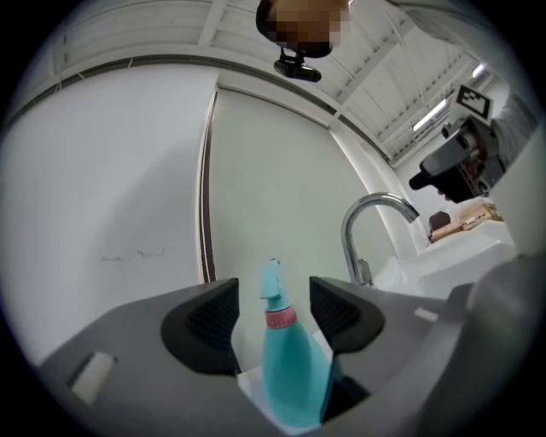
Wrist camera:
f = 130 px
Of the spot at 254,239 and the spot at 235,155, which lies nearer to the camera?
The spot at 254,239.
Of the spot at 165,252 and the spot at 372,144, which lies nearer to the camera?
The spot at 165,252.
Of the spot at 251,215 and the spot at 185,159, which lies nearer to the camera?
The spot at 185,159.
What's the camera's distance to the spot at 296,112?
127.6 centimetres.
What is the direct line distance between the spot at 296,112 and the spot at 372,144?
194.3 centimetres.
How far are the spot at 185,159 and the spot at 254,239 from each other?
26.6 centimetres.
